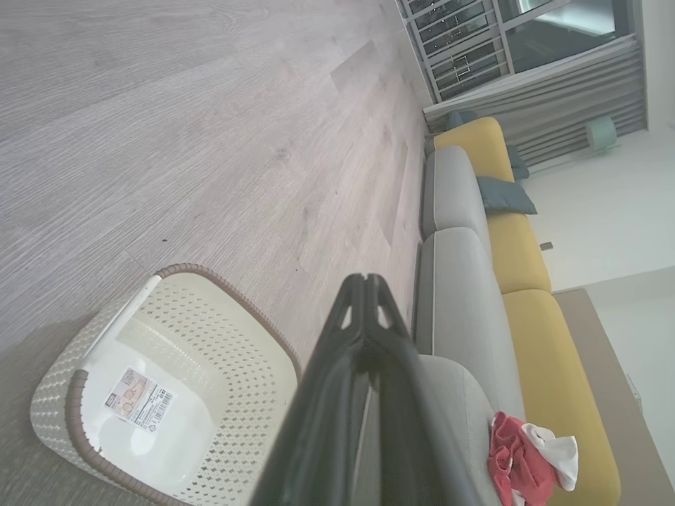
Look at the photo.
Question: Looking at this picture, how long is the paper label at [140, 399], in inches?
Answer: 3in

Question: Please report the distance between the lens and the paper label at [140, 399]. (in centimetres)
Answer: 45cm

